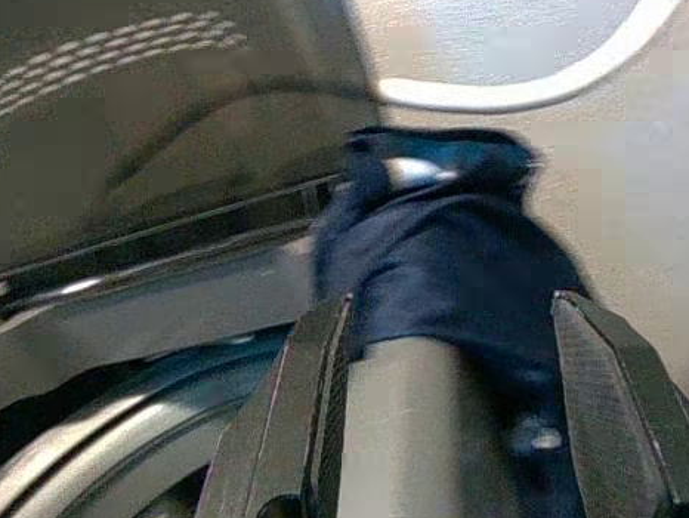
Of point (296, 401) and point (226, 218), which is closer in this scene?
point (296, 401)

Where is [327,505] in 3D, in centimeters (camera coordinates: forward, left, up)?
(7.9, 0.2, -3.1)

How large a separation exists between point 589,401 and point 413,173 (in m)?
0.22

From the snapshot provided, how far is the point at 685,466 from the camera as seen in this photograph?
6.7cm

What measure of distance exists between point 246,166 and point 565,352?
1.201ft

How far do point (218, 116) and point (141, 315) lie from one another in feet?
0.59

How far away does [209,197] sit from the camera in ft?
1.52

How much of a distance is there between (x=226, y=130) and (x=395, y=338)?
25.1 cm

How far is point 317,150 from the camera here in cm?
41.9

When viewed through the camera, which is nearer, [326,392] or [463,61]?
[326,392]

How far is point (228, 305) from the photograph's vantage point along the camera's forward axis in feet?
1.56

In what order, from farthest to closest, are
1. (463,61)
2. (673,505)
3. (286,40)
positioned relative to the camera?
(463,61), (286,40), (673,505)

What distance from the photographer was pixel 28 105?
0.46 meters

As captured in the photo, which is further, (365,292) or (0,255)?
(0,255)

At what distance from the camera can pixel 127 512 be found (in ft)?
1.89

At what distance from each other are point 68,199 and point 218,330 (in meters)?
0.16

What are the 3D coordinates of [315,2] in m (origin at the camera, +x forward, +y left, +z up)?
(0.373, 0.018, 0.163)

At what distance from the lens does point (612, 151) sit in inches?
20.63

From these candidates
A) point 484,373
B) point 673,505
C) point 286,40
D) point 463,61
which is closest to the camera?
point 673,505

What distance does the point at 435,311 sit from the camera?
0.814 ft

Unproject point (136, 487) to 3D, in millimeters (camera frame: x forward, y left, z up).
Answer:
(578, 191, -210)

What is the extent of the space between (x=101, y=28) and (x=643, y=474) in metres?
0.44

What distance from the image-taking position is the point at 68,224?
19.87 inches
